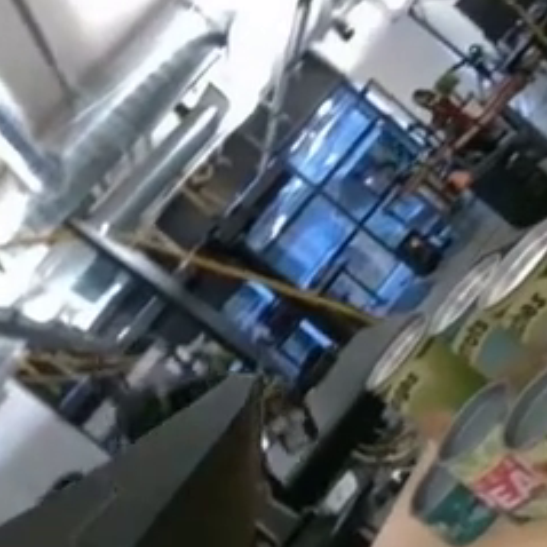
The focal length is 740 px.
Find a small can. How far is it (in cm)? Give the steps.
Position in the image: (504, 484)
Edges: (465, 406), (519, 520)
Span in the image = √((519 − 465)² + (520 − 406)²) = 126 px
Real span ≈ 7.6 cm
Distance = focal length × real span / span in the image = 740 × 7.6 / 126 = 44.6 cm
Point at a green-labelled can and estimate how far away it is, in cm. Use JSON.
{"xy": [541, 273], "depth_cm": 39.5}
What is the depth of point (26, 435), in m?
4.477
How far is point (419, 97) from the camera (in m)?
4.847
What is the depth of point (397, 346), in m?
0.562
